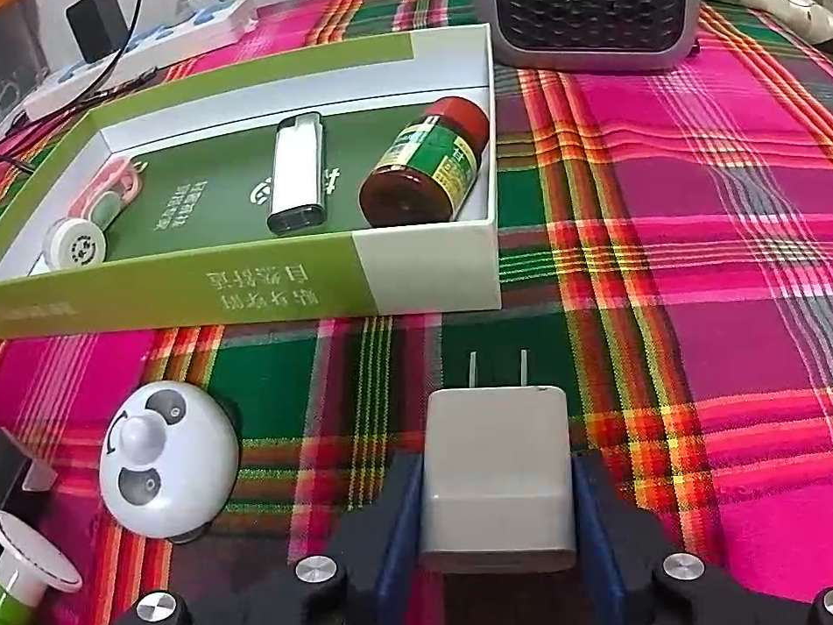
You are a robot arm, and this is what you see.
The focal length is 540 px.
If the gripper were lined up over the round white gadget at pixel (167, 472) but meant to reach the white charger, which way should it shift in the image, left or right?
[a] left
[b] right
Answer: b
To push the round white gadget off the farther of the photo's left and right edges, which side of it do I poke, right or left?
[a] left
[b] right
Answer: a
